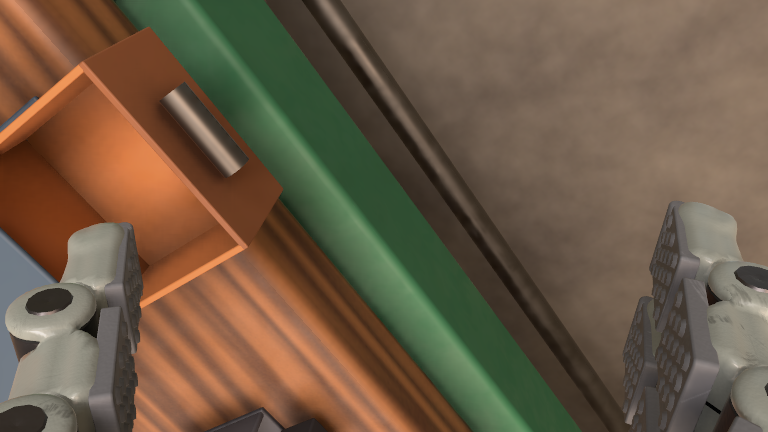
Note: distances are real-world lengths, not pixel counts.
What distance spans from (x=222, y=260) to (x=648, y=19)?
965 mm

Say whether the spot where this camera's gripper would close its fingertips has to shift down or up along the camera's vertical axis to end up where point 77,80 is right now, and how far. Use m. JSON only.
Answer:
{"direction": "up", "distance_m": 0.076}

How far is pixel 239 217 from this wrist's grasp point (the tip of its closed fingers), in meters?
0.190

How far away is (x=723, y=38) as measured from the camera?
103.9cm

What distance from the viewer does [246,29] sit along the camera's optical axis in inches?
17.89

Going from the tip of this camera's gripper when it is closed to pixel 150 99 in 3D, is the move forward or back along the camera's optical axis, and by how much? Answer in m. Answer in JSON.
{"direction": "forward", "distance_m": 0.156}

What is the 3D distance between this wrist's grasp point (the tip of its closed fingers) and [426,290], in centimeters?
37.5

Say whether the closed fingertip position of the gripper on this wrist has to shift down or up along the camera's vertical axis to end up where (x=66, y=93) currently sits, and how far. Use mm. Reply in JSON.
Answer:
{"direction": "up", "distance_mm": 73}

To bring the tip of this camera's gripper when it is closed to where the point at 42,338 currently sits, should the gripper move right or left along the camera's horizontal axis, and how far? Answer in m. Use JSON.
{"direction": "left", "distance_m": 0.061}

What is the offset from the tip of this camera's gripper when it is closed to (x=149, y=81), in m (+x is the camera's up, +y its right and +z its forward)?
(0.080, -0.119, 0.162)

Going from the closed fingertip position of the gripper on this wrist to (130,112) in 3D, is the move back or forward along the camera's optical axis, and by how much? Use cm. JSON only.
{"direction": "forward", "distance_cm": 14.0}

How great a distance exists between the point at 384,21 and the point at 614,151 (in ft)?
1.636

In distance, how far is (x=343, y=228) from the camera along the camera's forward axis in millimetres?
483

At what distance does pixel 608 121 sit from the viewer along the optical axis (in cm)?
114.2

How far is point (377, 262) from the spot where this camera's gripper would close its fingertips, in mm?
350

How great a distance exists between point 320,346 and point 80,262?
1.078ft

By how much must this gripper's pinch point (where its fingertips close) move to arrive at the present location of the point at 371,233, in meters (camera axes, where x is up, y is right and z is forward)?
(-0.001, -0.012, 0.338)

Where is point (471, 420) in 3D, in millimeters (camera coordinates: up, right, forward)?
(-191, 82, 571)

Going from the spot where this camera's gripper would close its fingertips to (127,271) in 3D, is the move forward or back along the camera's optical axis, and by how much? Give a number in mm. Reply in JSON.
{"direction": "back", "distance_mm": 18}

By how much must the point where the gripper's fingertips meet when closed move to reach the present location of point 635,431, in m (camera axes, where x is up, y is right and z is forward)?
(-0.029, 0.046, -0.028)
